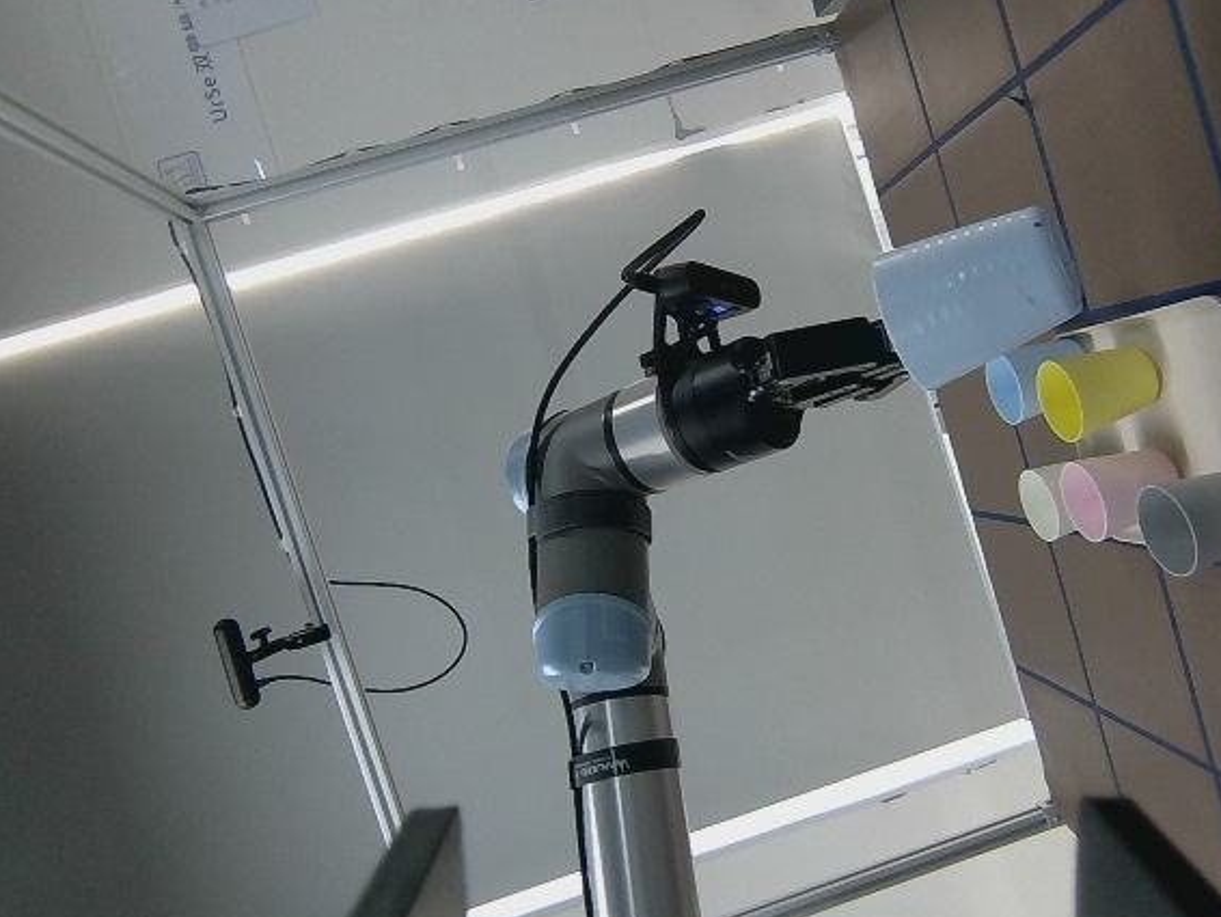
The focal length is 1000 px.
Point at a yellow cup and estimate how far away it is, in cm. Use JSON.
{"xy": [1086, 391], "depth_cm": 87.7}
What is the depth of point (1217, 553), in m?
0.774
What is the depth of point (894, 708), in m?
2.572
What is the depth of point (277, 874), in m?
2.515
